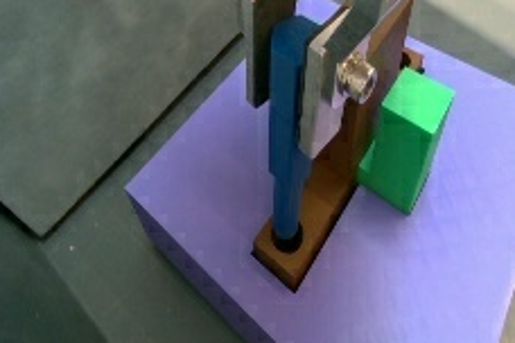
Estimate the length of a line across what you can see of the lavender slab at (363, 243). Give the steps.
Physical size ≈ 24.3 cm
Endpoints: (135, 176), (512, 288)
Size in the image = √((512 - 135)² + (288 - 176)²) = 393 px
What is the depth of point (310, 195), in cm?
22.5
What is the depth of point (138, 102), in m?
0.343
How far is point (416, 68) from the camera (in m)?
0.275
